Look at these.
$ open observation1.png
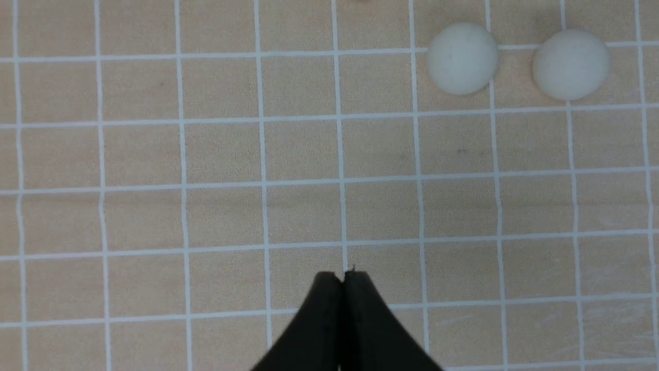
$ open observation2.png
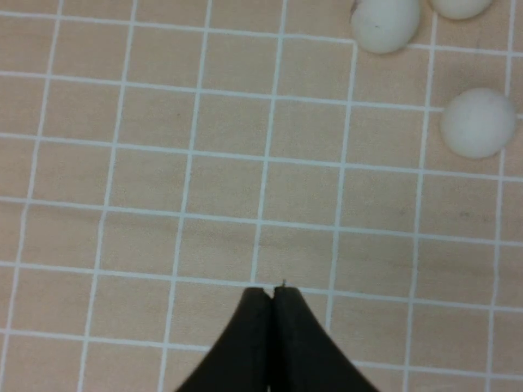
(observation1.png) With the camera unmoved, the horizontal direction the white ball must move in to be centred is left.
